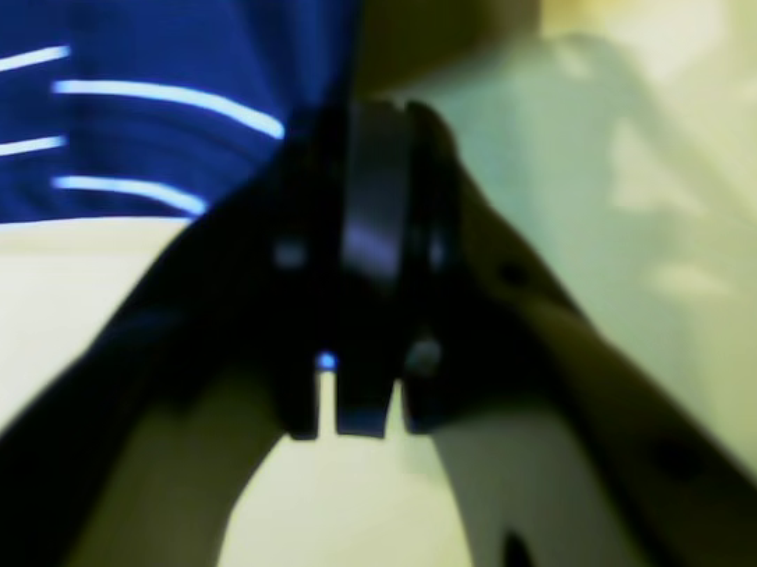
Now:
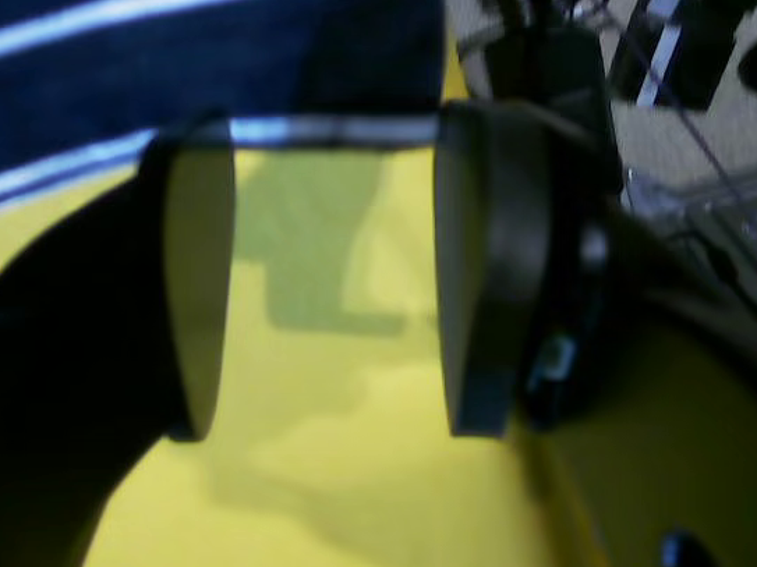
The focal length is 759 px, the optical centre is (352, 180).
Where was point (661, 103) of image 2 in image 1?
out of view
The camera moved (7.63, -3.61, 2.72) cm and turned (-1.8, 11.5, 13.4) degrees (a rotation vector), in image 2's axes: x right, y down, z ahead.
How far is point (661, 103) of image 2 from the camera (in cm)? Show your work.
Same point in image 1: out of view, so can't triangulate
Estimated depth ≈ 95.2 cm
